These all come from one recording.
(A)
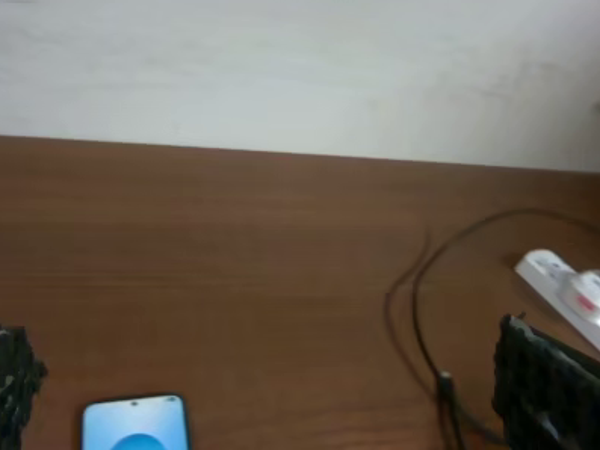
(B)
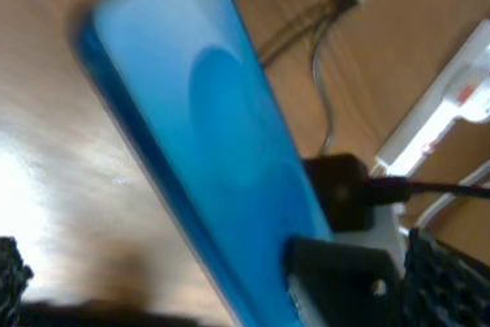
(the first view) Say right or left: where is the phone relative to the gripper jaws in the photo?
left
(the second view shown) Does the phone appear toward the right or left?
left
